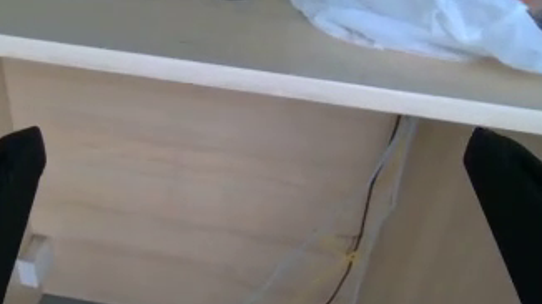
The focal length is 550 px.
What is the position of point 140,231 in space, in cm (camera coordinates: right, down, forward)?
(-28.8, 17.9, 119.2)

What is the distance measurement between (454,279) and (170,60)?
1.619ft

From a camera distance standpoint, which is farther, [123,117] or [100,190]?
[100,190]

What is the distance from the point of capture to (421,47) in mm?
451

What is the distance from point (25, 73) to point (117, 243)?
443 millimetres

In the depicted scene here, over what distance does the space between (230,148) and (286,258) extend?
30.7 centimetres

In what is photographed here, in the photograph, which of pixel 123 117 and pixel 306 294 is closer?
pixel 123 117

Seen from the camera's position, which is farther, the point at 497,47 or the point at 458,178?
the point at 458,178

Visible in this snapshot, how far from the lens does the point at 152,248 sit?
122.0cm

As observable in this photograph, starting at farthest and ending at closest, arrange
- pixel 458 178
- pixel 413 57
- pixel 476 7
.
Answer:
pixel 458 178
pixel 413 57
pixel 476 7

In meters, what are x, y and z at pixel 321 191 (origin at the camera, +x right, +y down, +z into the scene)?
(0.098, 0.081, 1.086)

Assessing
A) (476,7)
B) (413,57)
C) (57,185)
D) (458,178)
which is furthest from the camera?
(57,185)

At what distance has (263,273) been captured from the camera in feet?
4.058

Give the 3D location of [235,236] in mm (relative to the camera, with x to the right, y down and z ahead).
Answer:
(-77, 186, 1179)

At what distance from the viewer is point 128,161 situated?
1077 millimetres

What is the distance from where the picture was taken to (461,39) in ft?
1.394

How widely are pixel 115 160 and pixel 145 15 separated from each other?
0.659 m

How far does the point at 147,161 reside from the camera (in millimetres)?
1075

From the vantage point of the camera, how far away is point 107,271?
50.32 inches

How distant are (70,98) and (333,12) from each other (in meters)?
0.678

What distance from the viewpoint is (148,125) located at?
3.355ft

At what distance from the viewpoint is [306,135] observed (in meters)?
1.014

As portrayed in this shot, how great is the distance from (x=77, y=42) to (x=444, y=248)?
0.562 m
